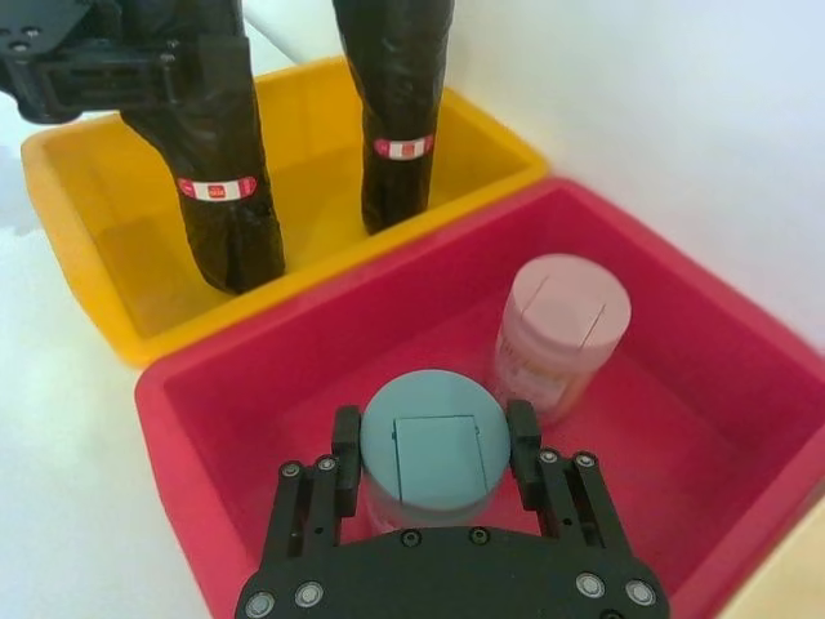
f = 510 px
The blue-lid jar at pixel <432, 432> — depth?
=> 15.5 centimeters
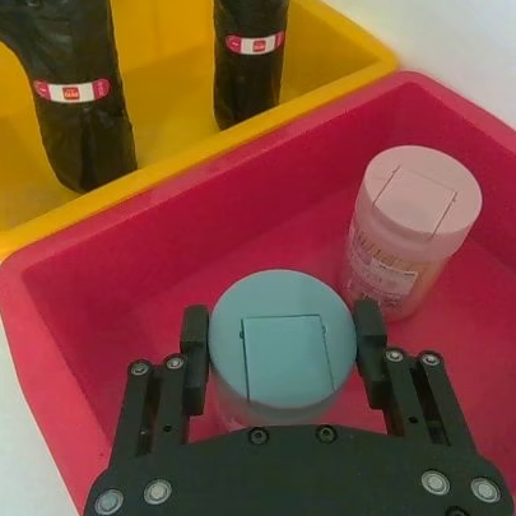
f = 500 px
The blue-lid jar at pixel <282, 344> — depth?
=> 15.4 centimeters
